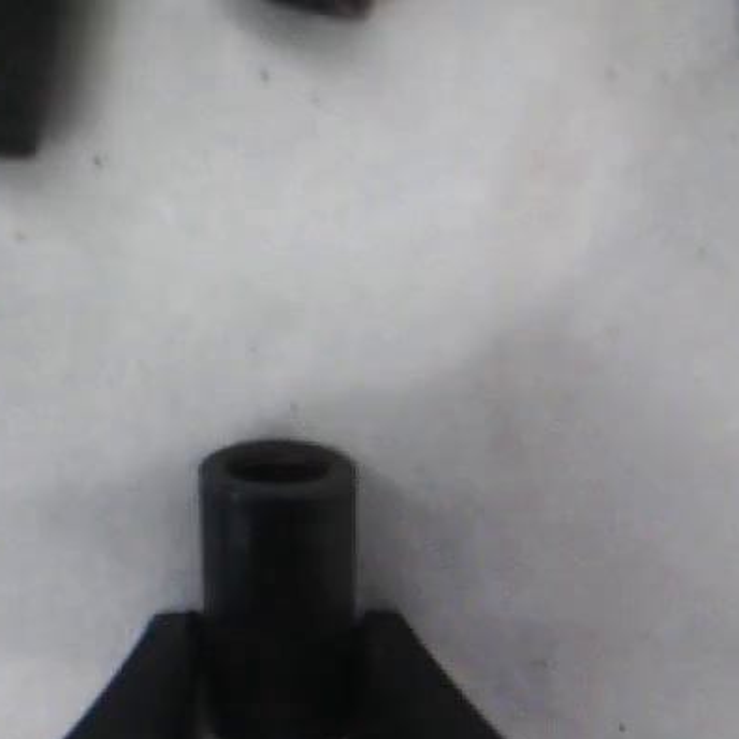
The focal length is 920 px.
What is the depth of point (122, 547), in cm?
12.0
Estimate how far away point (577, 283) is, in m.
0.110
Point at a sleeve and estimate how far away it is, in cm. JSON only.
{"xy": [275, 580], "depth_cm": 10.2}
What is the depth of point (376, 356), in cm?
11.3
